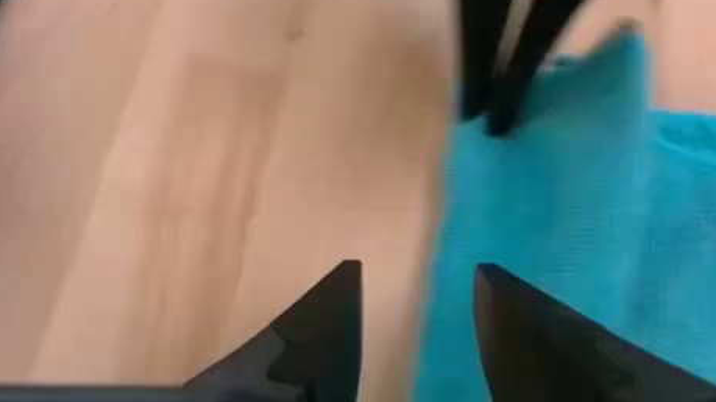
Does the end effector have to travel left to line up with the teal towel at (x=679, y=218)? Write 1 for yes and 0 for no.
0
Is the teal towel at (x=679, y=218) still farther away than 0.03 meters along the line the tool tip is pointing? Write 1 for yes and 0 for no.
1
